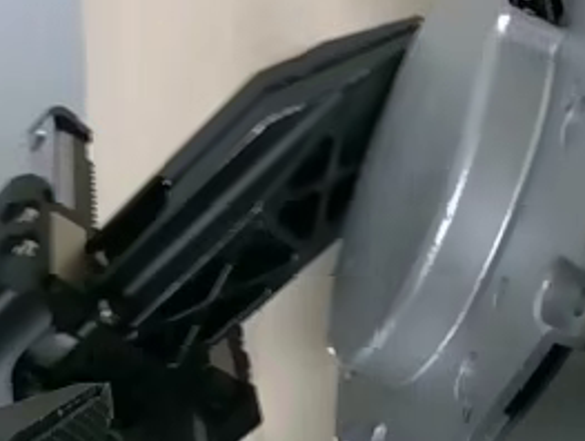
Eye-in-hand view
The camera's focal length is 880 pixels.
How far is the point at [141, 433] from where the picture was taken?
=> 151 millimeters
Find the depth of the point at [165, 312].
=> 139 millimeters
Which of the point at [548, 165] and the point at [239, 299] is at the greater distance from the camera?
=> the point at [239, 299]
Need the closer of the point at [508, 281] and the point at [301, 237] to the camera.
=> the point at [508, 281]
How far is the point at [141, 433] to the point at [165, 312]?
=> 26 millimeters
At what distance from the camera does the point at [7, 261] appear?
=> 138 millimeters
